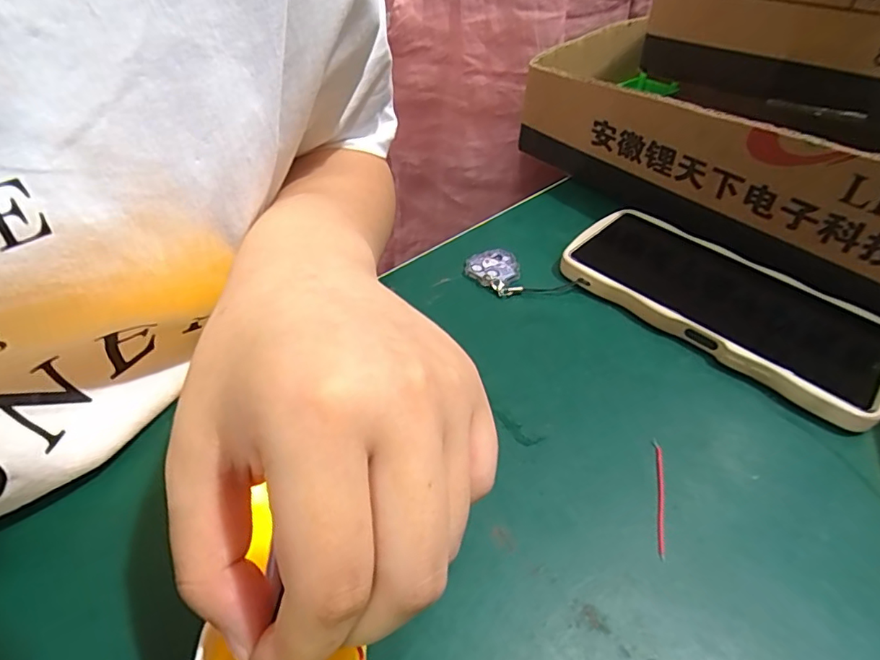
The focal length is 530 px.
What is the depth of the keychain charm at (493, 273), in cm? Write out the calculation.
Edges: (464, 273), (519, 273)
Physical size: about 3.2 cm
Apparent size = 519 - 464 = 55 px
Depth = focal length * physical size / apparent size = 530 * 3.2 / 55 = 30.8 cm
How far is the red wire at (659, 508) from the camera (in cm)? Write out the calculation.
Edges: (657, 442), (662, 560)
Physical size: about 4.6 cm
Apparent size = sqrt((662 - 657)^2 + (560 - 442)^2) = 118 px
Depth = focal length * physical size / apparent size = 530 * 4.6 / 118 = 20.7 cm
